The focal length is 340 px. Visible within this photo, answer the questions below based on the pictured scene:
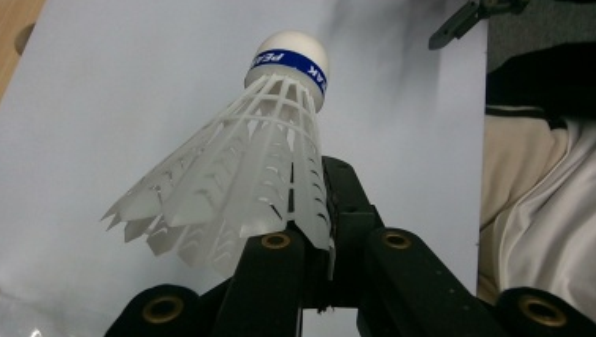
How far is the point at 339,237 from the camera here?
0.079 meters

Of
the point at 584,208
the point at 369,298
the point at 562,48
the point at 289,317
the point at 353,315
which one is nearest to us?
the point at 289,317

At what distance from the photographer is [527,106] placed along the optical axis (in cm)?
43.9

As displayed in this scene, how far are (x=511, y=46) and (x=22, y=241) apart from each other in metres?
1.315

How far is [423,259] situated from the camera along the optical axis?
0.068 metres

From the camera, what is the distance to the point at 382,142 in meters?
0.339

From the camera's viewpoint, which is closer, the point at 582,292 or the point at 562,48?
the point at 582,292

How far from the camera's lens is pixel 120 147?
1.111 ft

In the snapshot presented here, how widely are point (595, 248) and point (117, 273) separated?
0.451 metres

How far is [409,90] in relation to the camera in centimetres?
35.5

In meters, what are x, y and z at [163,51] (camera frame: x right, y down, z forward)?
(-0.148, -0.129, 0.371)

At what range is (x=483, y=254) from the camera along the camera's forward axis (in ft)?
1.286

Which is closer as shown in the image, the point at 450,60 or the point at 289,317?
the point at 289,317

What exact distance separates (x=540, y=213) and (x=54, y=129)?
516 mm

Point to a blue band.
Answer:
[289, 62]

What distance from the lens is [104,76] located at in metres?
0.362

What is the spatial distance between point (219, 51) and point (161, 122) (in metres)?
0.100

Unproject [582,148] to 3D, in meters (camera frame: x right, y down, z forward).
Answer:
(0.312, -0.021, 0.387)

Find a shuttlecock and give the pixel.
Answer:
(251, 175)
